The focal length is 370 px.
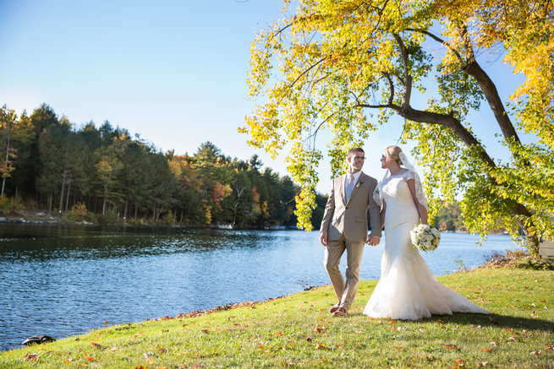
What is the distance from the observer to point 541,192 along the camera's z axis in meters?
8.53

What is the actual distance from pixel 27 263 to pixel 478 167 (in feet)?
70.0

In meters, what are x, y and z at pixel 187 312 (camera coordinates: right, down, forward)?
(-3.02, 4.33, 12.31)

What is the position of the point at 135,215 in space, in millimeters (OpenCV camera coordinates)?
(-24883, 5513, 64375)

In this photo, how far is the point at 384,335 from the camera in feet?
15.1

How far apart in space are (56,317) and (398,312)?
10431 mm

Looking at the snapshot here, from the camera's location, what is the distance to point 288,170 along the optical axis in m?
11.8

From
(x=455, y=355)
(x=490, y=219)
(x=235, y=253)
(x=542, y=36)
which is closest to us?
(x=455, y=355)

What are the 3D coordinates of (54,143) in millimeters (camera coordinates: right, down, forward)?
(-34032, -6211, 55906)

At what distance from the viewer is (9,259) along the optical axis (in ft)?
65.0

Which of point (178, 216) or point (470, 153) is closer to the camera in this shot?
point (470, 153)

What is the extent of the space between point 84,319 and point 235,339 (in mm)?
8299

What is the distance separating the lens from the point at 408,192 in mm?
5863

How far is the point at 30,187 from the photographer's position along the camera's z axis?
5812 cm

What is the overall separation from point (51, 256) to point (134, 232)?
2404 centimetres

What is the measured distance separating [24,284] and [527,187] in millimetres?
18012

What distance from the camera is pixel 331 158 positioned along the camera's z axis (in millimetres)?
12508

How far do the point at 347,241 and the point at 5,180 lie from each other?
2409 inches

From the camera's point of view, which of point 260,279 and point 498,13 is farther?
point 260,279

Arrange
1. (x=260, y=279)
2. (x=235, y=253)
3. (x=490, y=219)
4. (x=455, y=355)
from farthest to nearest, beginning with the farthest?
1. (x=235, y=253)
2. (x=260, y=279)
3. (x=490, y=219)
4. (x=455, y=355)

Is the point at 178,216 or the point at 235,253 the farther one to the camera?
the point at 178,216

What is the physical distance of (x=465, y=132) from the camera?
1180 centimetres

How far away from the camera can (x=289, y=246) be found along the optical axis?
143 feet
